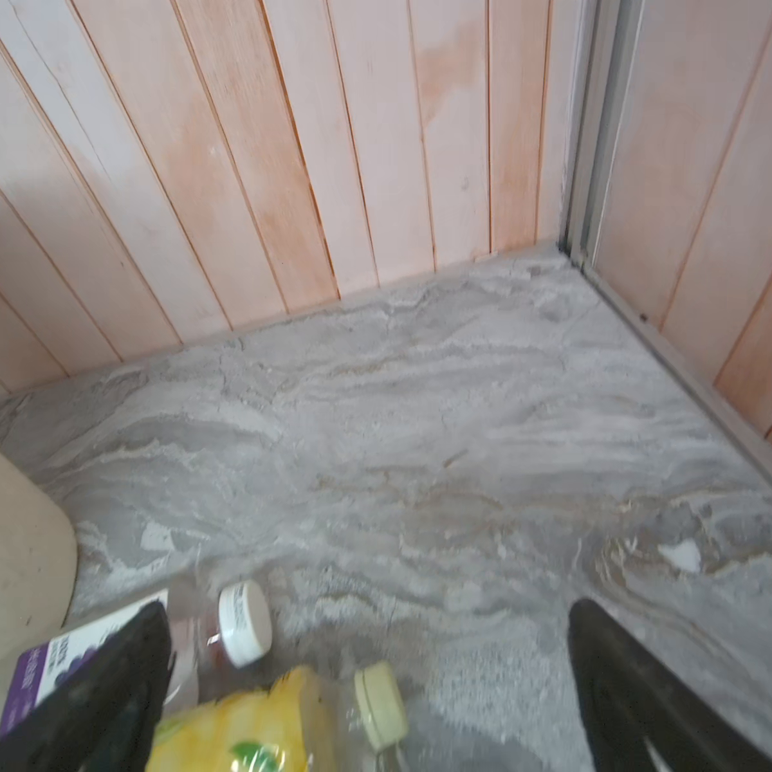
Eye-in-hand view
Query: Which way must you shift to be aligned with the yellow-labelled bottle near (240,726): left or right?
Result: Left
Query: Tell me the sideways offset of the purple-labelled bottle near (38,664) relative to the end effector. Round it. Spell it out.
Result: Seven inches left
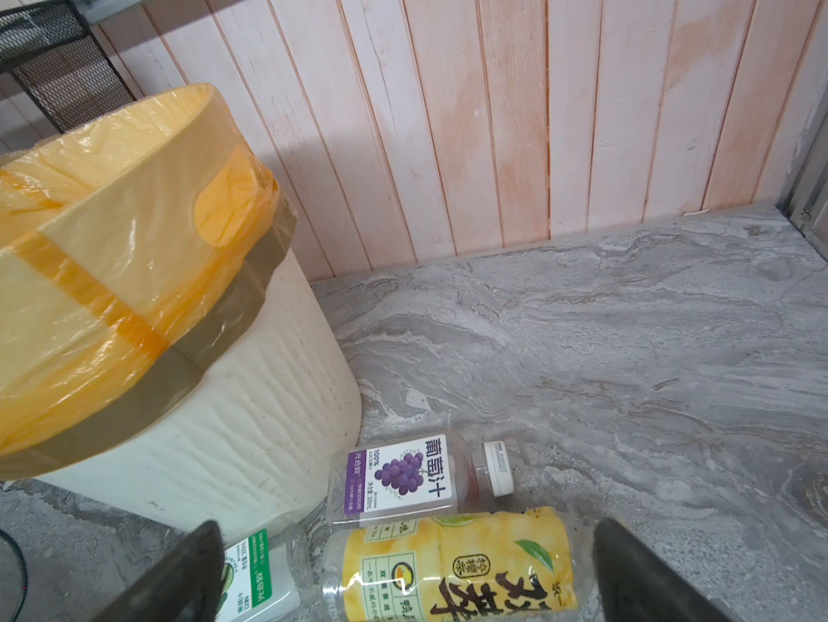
Query: Which way must you shift to be aligned with the green-label bottle near (246,577): left or right?
Result: Left
Query: Tell me the sideways offset of the bin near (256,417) relative to the end effector. Round it. Spell it out.
Result: Four inches left
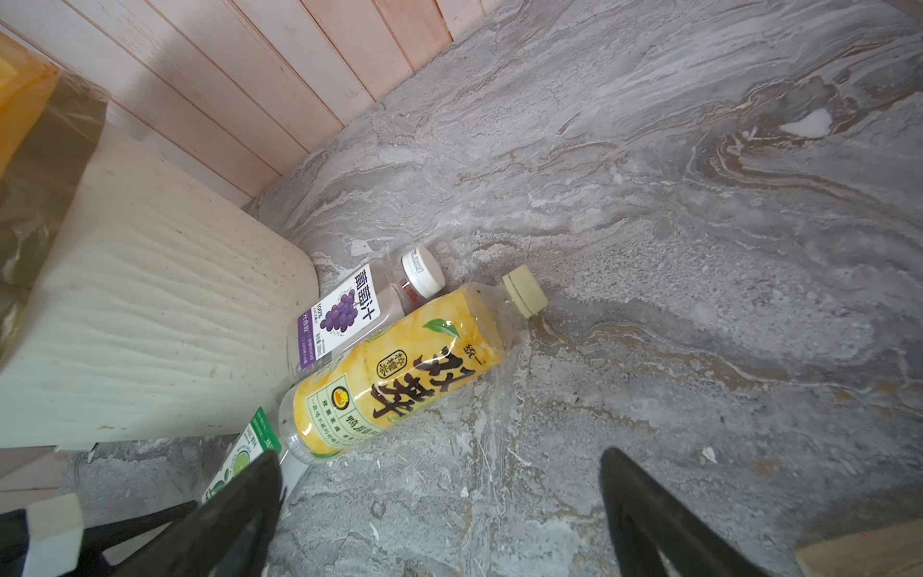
Query: Which way must you shift to be aligned with the yellow-label bottle near (399,369): left or right?
Result: Left
